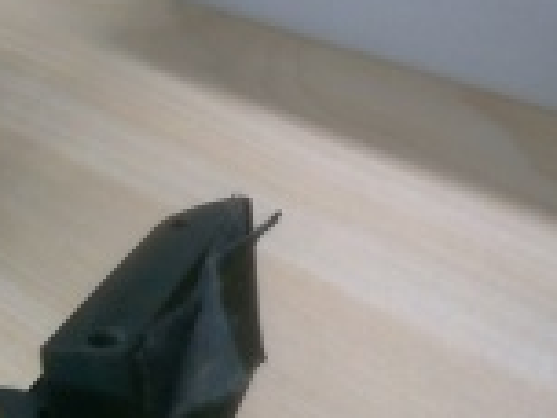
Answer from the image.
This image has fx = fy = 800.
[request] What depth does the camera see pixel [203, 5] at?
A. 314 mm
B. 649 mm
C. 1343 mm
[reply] A
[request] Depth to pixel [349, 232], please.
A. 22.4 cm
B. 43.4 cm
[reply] A
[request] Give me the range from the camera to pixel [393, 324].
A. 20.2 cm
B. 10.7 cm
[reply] A
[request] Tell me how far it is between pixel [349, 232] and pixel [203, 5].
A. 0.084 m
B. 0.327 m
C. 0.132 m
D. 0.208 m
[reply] C
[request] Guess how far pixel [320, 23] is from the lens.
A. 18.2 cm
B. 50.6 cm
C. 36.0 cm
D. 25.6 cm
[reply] D
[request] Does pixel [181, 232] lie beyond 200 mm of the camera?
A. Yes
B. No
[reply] B
